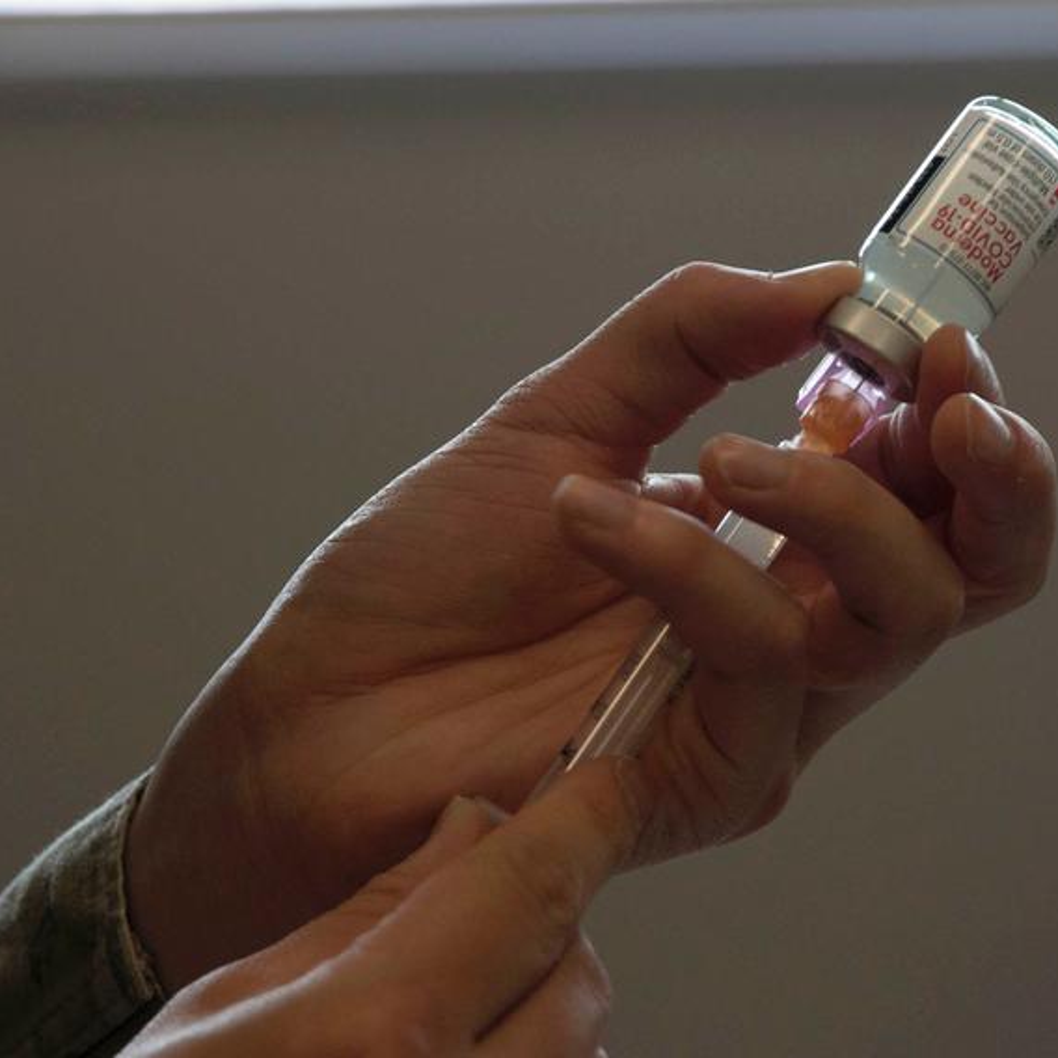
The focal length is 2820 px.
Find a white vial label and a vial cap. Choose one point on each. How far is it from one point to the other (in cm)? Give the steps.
White vial label: at (986, 203), depth ≈ 47.3 cm
Vial cap: at (874, 343), depth ≈ 48.4 cm
Gap across the image ≈ 2.9 cm
Depth gap = 48.4 - 47.3 = 1.1 cm
Distance = sqrt(gap across the image^2 + depth gap^2) = sqrt(2.9^2 + 1.1^2) = 3.1 cm
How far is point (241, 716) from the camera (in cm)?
57.3
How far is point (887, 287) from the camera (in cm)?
48.6
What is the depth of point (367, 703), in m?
0.567
